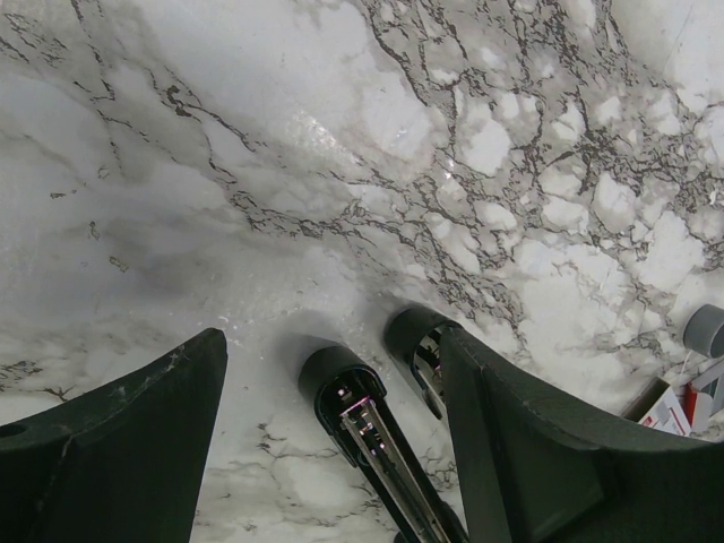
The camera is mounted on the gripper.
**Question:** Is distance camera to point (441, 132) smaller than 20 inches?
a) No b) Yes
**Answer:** b)

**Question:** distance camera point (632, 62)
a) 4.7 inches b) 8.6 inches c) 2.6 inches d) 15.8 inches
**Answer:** b)

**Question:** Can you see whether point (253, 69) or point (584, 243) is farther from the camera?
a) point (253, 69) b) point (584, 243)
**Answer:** b)

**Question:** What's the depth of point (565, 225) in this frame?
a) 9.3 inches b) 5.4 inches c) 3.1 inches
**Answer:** a)

